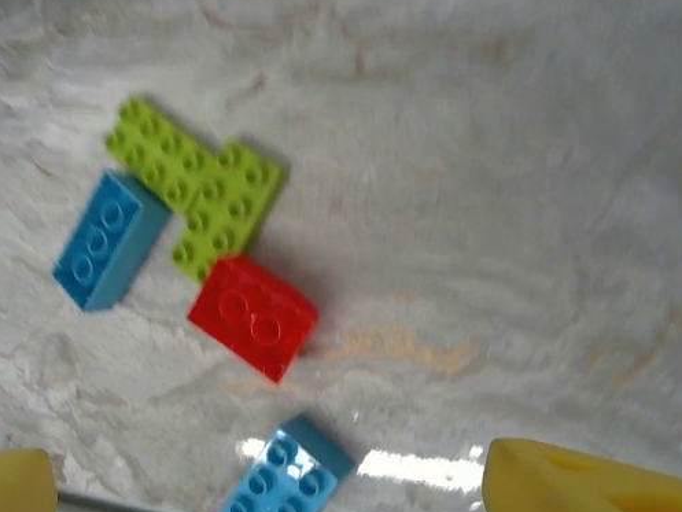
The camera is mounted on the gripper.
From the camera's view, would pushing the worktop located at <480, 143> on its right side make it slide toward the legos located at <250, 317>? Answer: yes
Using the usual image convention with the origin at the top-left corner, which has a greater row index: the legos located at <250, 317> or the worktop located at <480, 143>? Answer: the legos
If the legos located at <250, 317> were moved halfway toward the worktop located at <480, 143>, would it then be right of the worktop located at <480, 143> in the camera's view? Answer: no
